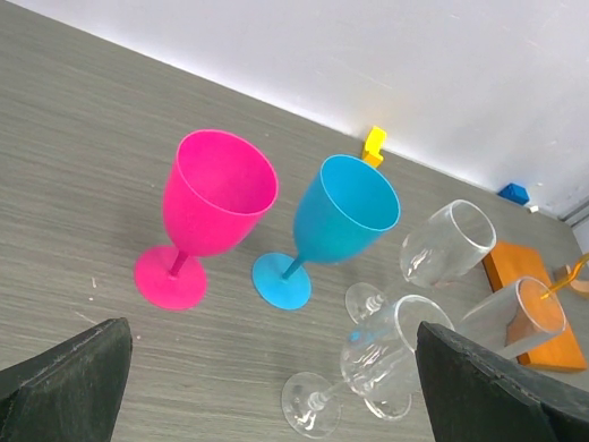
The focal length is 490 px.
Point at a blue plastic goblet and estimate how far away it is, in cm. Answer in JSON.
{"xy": [339, 229], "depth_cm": 42.4}
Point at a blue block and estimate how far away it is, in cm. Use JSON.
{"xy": [512, 193], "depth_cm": 92.2}
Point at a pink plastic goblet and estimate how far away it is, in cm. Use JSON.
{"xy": [222, 180], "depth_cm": 43.0}
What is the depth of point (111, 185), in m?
0.53
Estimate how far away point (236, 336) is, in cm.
49.7
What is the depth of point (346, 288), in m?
0.60
